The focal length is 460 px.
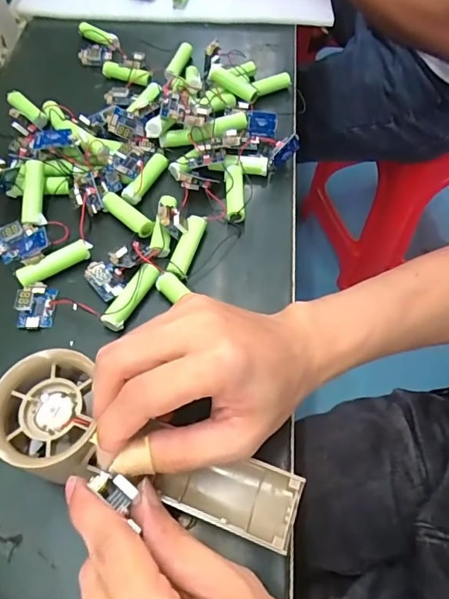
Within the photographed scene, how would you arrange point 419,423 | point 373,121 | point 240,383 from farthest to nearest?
point 373,121 > point 419,423 > point 240,383

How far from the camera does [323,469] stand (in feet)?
1.36

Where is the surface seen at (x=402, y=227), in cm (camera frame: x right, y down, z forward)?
(41.7, -17.0, 106.2)

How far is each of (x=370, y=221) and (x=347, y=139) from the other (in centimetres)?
34.9

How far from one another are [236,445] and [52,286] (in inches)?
7.20

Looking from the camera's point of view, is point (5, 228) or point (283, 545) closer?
point (283, 545)

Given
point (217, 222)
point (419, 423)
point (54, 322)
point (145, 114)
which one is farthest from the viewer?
point (419, 423)

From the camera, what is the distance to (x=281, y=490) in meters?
0.24

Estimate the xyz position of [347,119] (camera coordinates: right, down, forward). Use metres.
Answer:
(0.205, -0.298, 0.735)

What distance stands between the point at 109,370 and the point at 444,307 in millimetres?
220

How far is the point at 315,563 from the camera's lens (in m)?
0.41

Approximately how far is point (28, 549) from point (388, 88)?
724 millimetres

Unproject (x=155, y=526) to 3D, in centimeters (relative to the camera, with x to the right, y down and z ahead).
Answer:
(-2.9, 9.5, 21.0)

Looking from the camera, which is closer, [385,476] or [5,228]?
[5,228]

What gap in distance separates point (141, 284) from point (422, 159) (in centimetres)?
65.8

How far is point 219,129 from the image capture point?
380 mm

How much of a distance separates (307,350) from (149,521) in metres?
0.11

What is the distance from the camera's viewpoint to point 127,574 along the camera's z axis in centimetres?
17.9

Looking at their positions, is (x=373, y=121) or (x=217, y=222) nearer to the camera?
(x=217, y=222)

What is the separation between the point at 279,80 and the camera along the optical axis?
0.42 meters

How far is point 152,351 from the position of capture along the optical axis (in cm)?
21.4

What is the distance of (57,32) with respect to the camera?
0.49 meters

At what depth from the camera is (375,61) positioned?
0.68 m
